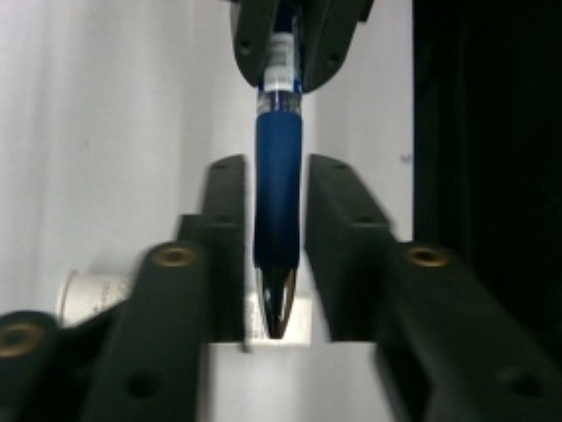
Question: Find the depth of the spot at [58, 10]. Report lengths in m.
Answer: 0.173 m

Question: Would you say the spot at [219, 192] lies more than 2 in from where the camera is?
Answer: Yes

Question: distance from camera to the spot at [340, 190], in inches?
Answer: 3.4 in

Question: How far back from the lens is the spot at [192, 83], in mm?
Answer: 180 mm

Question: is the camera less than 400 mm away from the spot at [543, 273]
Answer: Yes

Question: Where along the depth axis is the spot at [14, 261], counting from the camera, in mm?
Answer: 158 mm

